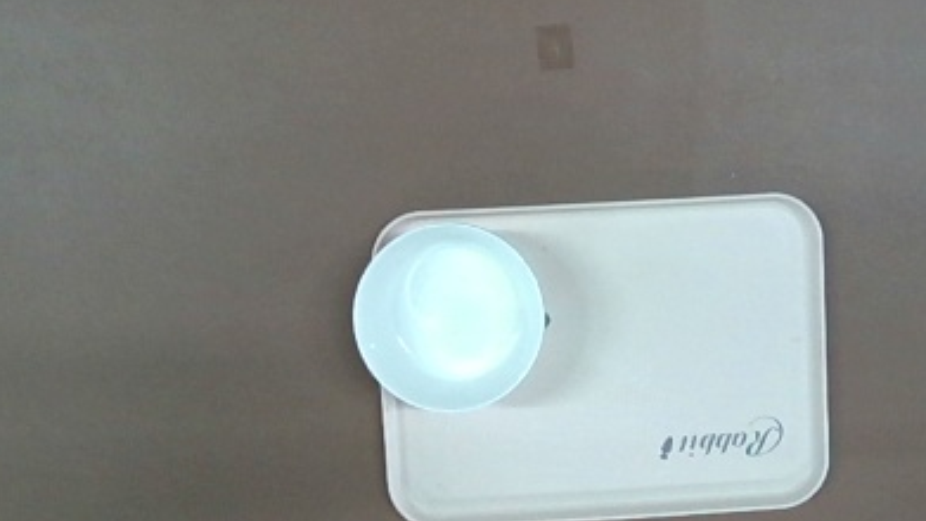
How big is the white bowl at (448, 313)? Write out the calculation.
Actual span ≈ 11.9 cm
Edges: (354, 318), (543, 318)
Span in the image = 543 - 354 = 189 px
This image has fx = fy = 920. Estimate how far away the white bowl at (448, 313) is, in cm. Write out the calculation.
Depth = focal length × actual span / span in the image = 920 × 11.9 / 189 = 57.9 cm
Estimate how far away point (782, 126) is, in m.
0.62
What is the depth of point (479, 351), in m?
0.61
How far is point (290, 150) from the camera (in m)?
0.61
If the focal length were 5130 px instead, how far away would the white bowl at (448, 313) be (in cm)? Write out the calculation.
Depth = focal length × actual span / span in the image = 5130 × 11.9 / 189 = 323.0 cm
